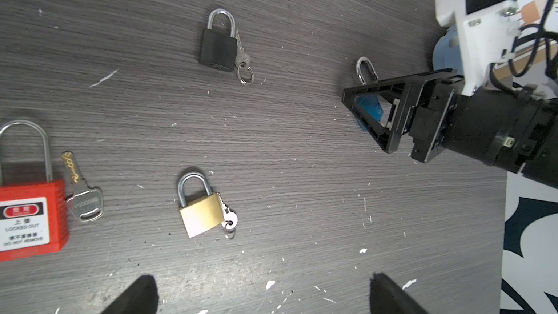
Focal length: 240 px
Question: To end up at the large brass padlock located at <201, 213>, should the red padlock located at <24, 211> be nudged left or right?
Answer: right

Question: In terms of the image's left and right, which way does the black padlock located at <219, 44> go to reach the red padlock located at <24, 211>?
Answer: left

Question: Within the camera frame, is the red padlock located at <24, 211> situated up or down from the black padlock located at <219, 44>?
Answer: down

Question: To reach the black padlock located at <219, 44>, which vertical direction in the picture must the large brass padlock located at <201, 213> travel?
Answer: up

